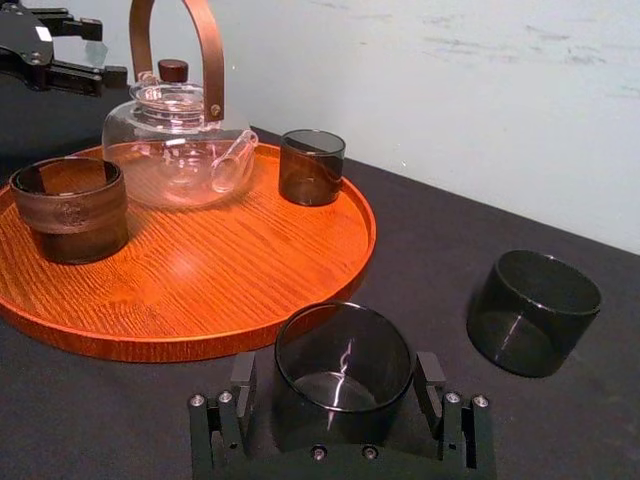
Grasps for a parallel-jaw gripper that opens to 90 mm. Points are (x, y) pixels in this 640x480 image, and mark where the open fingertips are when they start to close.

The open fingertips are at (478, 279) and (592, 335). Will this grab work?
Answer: Yes

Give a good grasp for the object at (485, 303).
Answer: [[469, 280], [597, 346]]

